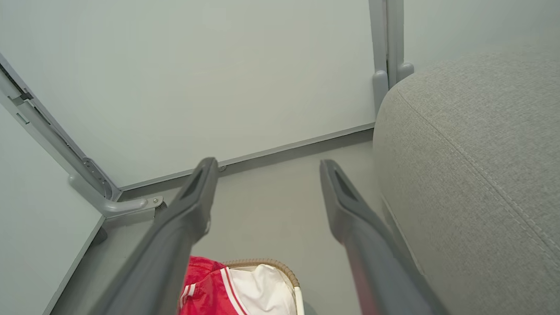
- the seat @ (489, 177) depth (from camera) (centimeters): 26.2
- 3D distance between the clothing @ (209, 301) and the point at (344, 299) (centimeters): 26.0
- the clothing @ (209, 301) distance to camera (centimeters): 41.7
- the point at (292, 123) depth (centimeters): 77.6
- farther from viewpoint the point at (478, 105) vs the point at (382, 208): point at (382, 208)
- the point at (302, 155) depth (from camera) (centimeters): 88.1
- depth of the point at (344, 299) (centimeters): 51.5
